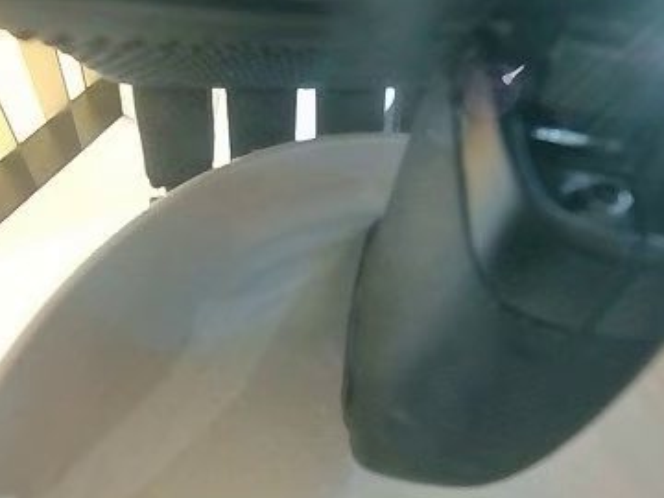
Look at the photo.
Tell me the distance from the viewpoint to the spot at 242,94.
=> 3.3 inches
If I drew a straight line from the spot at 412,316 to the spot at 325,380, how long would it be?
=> 1.7 inches
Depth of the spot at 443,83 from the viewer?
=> 2.5 inches
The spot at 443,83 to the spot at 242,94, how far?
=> 1.4 inches
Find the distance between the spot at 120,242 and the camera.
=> 3.6 inches
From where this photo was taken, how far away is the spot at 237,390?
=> 4.3 inches
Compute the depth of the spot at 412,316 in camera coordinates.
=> 3.0 inches
